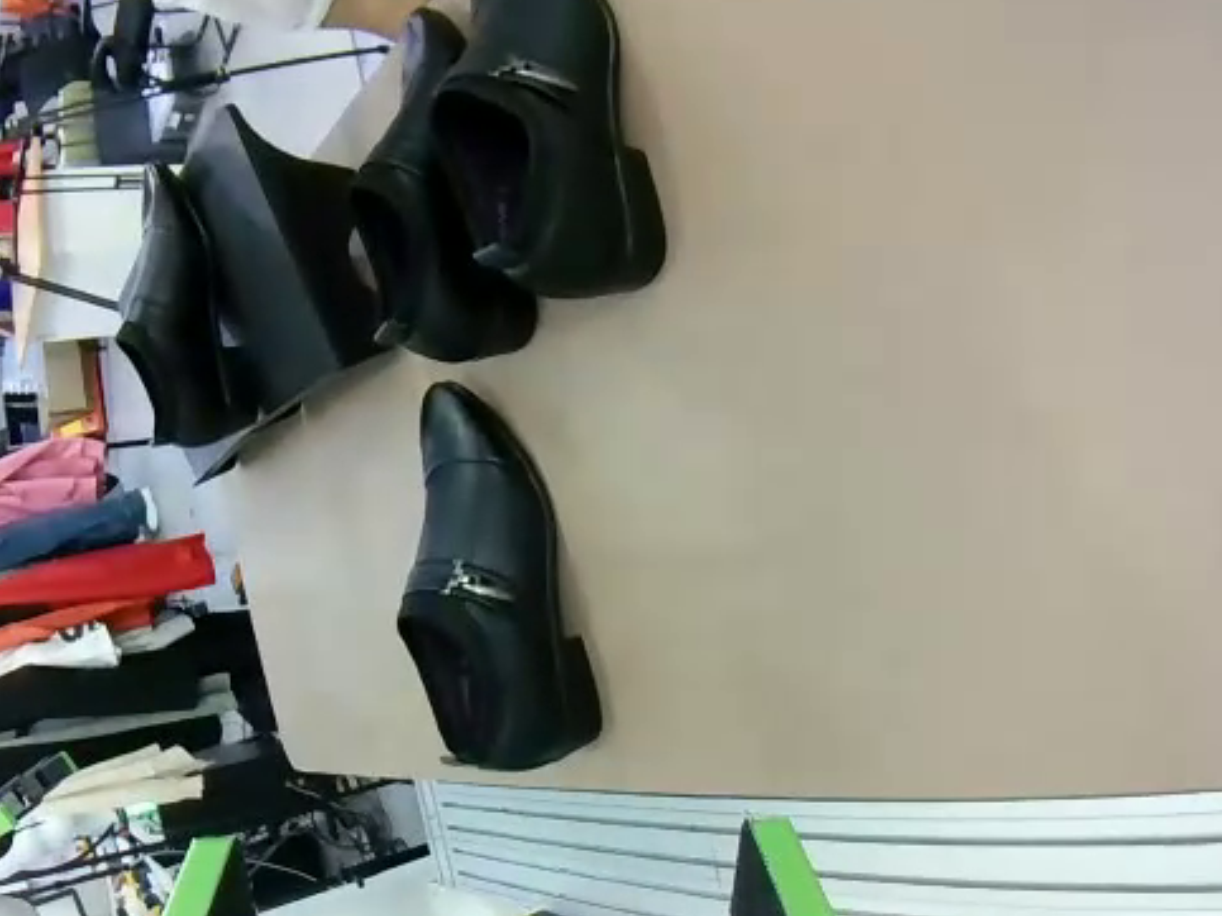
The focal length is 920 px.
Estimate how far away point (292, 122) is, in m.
2.716
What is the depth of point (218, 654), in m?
2.256
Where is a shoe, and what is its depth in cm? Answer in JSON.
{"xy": [509, 684], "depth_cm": 56.3}
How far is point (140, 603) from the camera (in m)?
2.128
